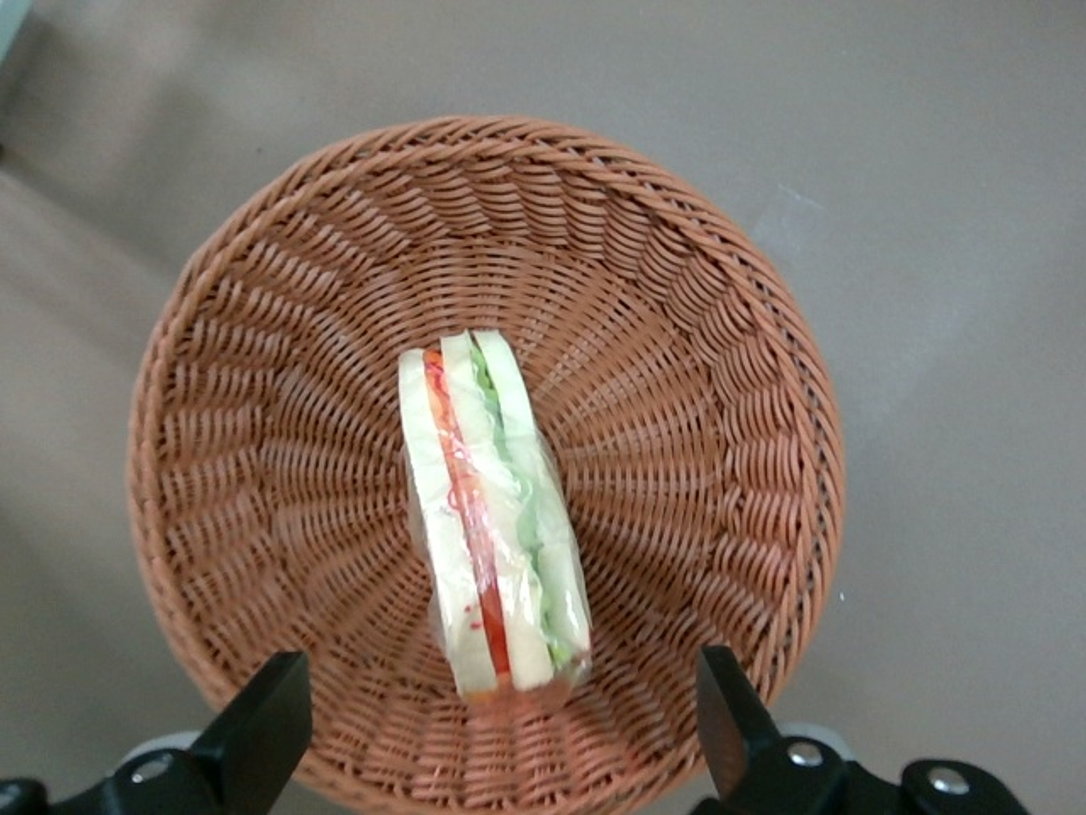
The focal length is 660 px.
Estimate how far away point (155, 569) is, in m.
0.277
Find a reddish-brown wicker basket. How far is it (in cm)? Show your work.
Location: (713, 340)
Endpoints: (129, 466), (842, 466)
Apparent size = 842 - 129 = 713 px
True size: about 29.1 cm
Distance = focal length * true size / apparent size = 660 * 29.1 / 713 = 26.9 cm
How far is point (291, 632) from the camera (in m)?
0.310
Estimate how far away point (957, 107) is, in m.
0.294
